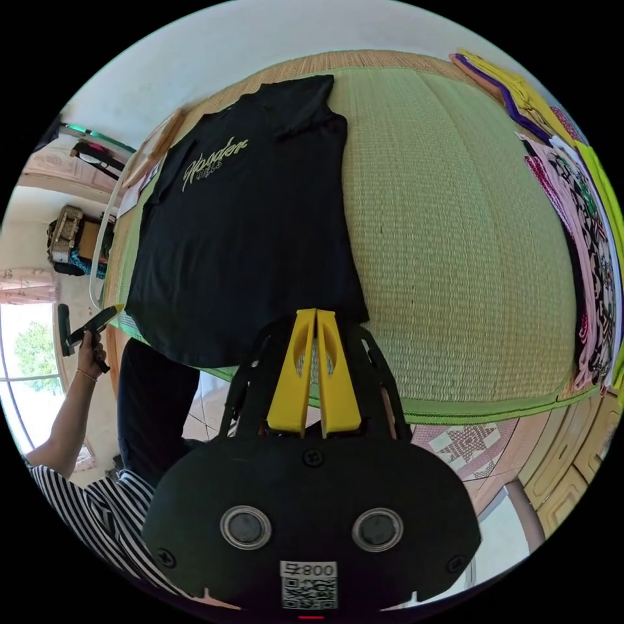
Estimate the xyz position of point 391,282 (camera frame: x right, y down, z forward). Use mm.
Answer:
(105, -50, 236)

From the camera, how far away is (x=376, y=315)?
240mm

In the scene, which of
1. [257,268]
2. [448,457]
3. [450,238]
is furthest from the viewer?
[448,457]

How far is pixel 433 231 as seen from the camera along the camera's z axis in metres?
0.22

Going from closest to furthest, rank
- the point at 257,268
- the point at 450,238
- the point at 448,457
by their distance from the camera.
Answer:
1. the point at 450,238
2. the point at 257,268
3. the point at 448,457

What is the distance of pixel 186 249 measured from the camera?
360 millimetres

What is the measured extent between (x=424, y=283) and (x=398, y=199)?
139 millimetres

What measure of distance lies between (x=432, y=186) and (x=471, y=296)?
0.18 meters

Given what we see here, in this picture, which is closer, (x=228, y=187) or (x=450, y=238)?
(x=450, y=238)

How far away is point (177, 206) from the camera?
39.1cm

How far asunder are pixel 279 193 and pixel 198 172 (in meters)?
0.36

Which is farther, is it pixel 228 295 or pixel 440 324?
pixel 228 295

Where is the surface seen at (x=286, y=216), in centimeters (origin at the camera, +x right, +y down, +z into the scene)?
(-4.9, -17.3, 28.1)

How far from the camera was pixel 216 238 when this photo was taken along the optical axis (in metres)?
0.33

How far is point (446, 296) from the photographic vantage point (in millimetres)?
212

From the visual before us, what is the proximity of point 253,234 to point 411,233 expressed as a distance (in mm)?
262

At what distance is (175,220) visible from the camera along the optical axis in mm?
387

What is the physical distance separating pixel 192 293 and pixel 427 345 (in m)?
0.45

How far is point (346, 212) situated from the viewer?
255mm

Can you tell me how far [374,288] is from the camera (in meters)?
0.24

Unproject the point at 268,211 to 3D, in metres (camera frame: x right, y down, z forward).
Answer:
(-0.083, -0.193, 0.292)

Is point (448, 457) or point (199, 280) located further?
point (448, 457)

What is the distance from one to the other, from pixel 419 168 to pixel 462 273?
0.635 feet
